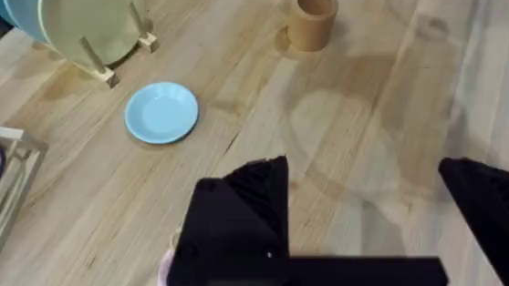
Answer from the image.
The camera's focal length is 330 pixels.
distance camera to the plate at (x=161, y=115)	37.4 cm
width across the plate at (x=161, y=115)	7.8 cm
